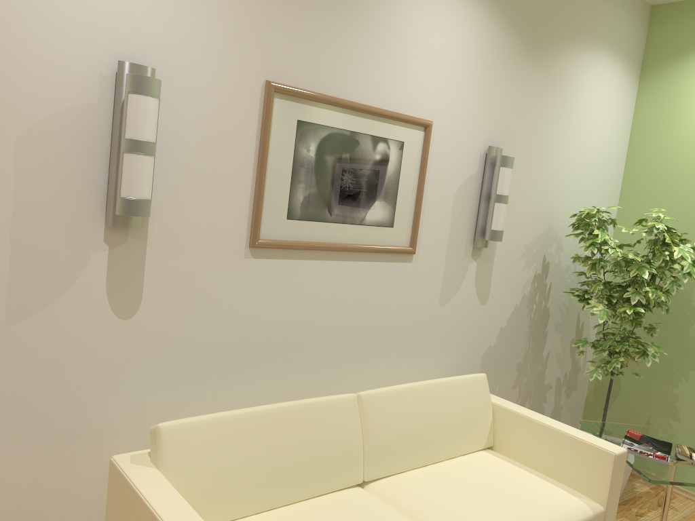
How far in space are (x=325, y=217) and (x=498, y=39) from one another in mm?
1504

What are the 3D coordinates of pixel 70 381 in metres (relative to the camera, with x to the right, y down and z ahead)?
(-1.01, 0.44, 2.18)

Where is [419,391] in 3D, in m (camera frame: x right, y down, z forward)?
(0.35, 0.63, 2.90)

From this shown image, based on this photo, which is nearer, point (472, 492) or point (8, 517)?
point (8, 517)

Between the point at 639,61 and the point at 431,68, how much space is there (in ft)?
7.05

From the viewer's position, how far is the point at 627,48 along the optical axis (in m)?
4.21

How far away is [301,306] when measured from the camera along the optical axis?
110 inches

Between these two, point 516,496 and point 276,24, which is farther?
point 516,496

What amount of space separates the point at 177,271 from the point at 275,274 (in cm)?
46

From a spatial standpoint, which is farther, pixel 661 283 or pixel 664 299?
pixel 661 283

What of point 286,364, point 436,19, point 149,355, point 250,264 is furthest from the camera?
point 436,19

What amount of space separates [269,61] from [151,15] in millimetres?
503

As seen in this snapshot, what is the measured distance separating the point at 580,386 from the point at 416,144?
257 centimetres

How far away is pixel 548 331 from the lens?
4.15 meters

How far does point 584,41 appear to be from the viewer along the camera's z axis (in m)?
3.87

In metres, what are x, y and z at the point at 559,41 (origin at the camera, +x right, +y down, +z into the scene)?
(1.30, -1.35, 3.70)

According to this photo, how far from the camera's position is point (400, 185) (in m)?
3.06

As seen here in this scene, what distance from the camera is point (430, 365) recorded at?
11.3 ft

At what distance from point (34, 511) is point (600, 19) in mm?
4142

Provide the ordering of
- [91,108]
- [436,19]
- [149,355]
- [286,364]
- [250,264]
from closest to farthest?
[91,108]
[149,355]
[250,264]
[286,364]
[436,19]

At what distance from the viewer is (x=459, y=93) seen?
3220 mm

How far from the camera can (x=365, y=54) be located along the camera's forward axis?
279cm

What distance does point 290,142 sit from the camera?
260 cm
